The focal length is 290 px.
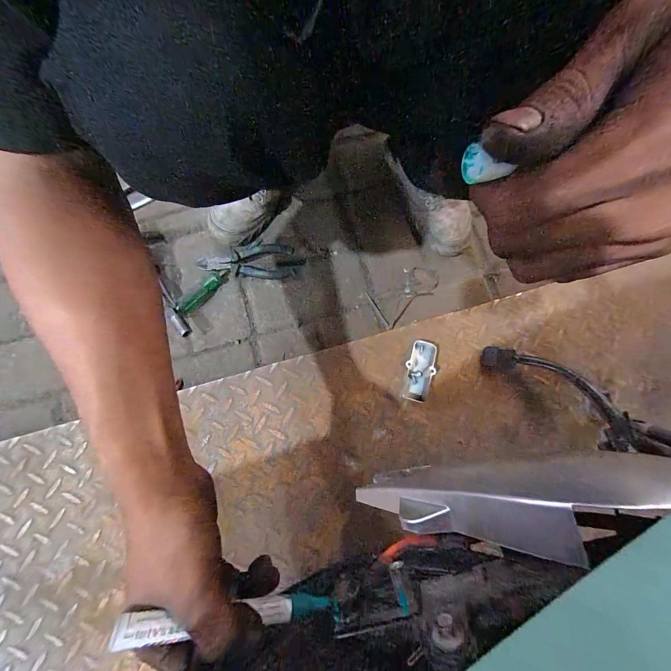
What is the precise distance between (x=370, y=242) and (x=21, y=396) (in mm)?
618

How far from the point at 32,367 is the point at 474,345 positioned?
728 millimetres

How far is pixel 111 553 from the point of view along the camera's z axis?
419 millimetres

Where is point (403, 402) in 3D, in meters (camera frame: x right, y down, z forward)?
(0.109, 0.107, 0.471)

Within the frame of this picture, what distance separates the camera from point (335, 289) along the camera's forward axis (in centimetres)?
51.5

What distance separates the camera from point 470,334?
0.502m

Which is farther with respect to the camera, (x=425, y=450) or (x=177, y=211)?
(x=177, y=211)

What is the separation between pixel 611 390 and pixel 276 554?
1.937 ft

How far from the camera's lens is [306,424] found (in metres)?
0.461

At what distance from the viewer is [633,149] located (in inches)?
3.61

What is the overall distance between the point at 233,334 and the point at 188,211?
0.771 ft

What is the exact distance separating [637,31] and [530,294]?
49.3 cm

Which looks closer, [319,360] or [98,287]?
[98,287]

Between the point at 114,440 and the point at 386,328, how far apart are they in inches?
15.57

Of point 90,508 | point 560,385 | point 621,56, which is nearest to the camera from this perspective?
point 621,56

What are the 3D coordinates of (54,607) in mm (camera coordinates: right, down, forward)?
(-384, 373, 401)

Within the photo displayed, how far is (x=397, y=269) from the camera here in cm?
52.4

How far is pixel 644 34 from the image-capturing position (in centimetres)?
9.0

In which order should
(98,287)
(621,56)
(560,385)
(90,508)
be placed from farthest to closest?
1. (560,385)
2. (90,508)
3. (98,287)
4. (621,56)

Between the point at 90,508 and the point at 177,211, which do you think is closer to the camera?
the point at 90,508

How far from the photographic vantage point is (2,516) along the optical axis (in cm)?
41.1

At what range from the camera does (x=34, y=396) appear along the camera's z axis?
0.462m

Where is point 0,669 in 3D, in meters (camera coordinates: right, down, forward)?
(-0.436, 0.435, 0.382)
